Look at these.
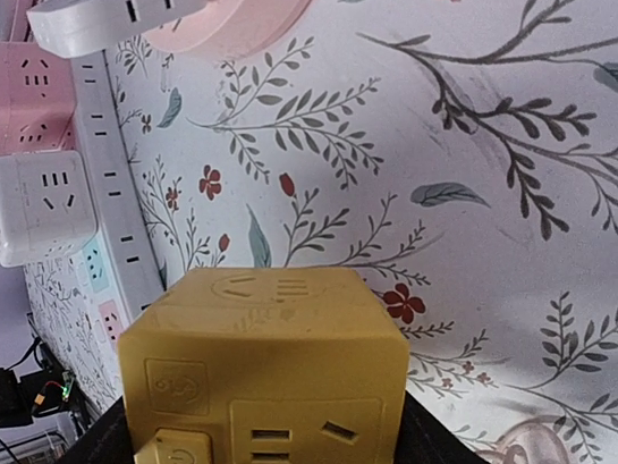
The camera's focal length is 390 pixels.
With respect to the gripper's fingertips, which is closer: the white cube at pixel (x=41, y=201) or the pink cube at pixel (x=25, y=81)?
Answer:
the white cube
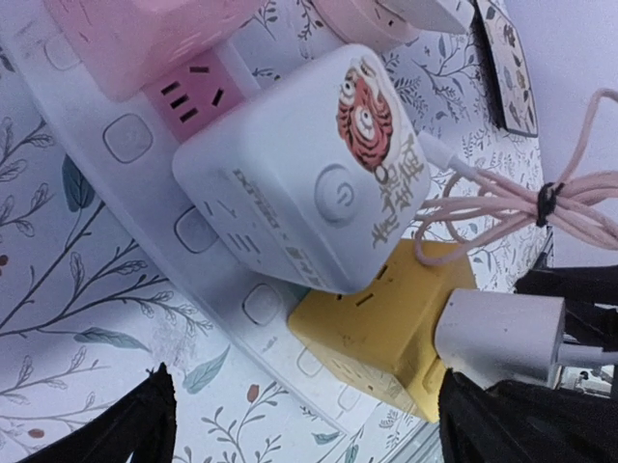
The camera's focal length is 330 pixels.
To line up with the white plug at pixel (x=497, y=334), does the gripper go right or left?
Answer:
right
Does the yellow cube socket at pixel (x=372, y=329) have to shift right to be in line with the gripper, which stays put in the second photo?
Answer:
no
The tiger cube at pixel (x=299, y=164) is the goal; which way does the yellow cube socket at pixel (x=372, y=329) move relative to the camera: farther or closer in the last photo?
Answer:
closer
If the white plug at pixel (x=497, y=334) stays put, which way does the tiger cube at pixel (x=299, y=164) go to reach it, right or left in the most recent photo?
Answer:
right
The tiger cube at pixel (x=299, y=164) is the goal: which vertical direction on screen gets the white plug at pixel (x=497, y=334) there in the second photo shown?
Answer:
up
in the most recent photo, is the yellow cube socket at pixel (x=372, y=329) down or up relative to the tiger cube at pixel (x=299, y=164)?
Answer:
down
